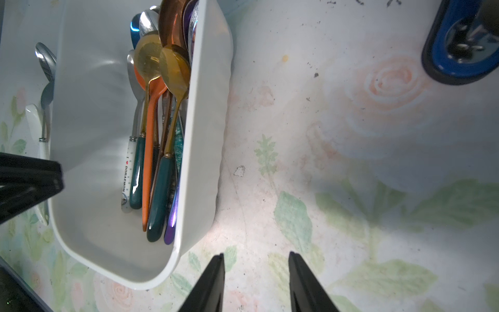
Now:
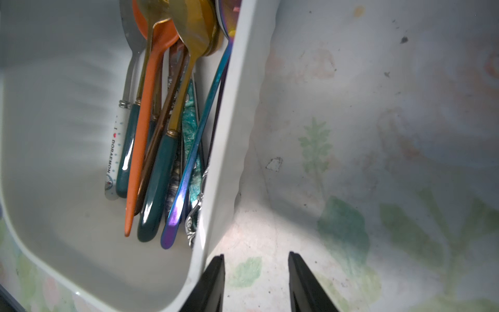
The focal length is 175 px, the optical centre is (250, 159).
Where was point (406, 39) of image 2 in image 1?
[317, 74]
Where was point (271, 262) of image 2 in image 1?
[243, 249]
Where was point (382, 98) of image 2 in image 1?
[307, 115]
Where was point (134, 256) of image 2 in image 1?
[139, 248]
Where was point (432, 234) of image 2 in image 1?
[354, 212]
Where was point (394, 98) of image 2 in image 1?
[314, 115]
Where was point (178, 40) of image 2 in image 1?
[166, 89]
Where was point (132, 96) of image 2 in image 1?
[138, 132]
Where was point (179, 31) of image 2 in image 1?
[165, 83]
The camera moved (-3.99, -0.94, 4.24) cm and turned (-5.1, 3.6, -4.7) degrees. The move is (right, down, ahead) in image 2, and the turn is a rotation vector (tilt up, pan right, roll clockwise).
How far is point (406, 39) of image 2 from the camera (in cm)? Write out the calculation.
Match in image 1: (317, 74)
Lens distortion: small, but non-square pixels can throw off triangulation
Estimated depth: about 10.6 cm
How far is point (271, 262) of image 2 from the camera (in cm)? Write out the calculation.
Match in image 1: (243, 249)
Lens distortion: small, but non-square pixels can throw off triangulation
Estimated depth: about 13.7 cm
